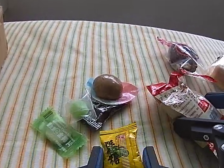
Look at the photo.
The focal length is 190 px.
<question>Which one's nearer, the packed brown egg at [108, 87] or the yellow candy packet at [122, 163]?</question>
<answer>That would be the yellow candy packet.</answer>
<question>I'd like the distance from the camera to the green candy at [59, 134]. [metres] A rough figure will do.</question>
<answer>About 0.14 m from the camera.</answer>
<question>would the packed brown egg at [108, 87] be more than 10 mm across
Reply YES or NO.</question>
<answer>YES</answer>
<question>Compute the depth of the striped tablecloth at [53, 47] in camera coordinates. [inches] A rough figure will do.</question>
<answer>9 in from the camera.</answer>
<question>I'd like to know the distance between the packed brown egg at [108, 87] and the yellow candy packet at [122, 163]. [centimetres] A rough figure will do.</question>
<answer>Best guess: 7 cm.</answer>
